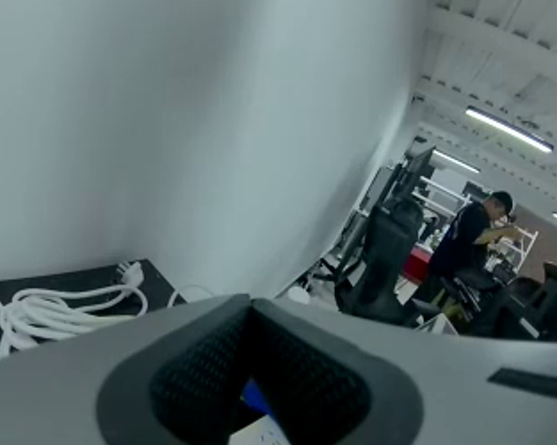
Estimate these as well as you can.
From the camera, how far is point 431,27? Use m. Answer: Around 2.683 m.
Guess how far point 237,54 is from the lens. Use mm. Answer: Around 563 mm.
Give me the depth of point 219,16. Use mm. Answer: Around 454 mm.
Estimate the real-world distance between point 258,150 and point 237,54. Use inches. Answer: Around 15.2 in.
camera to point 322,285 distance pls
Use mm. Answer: Around 3835 mm.
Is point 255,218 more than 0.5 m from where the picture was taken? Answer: Yes.
